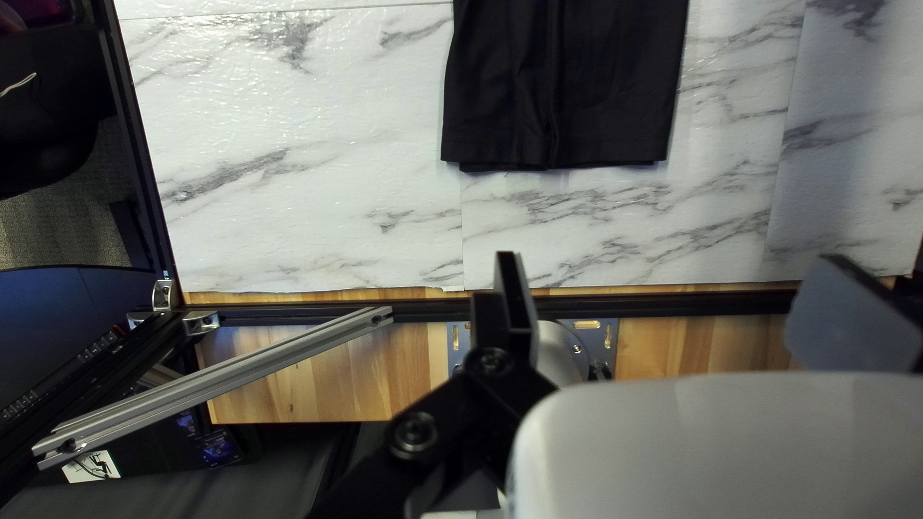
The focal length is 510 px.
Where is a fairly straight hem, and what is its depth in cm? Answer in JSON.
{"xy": [601, 157], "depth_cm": 48.1}
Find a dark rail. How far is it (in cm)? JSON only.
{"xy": [673, 306], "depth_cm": 53.6}
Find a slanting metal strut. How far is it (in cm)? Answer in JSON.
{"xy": [230, 374], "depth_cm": 44.3}
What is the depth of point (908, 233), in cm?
50.6
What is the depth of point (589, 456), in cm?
6.9
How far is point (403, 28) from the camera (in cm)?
45.8
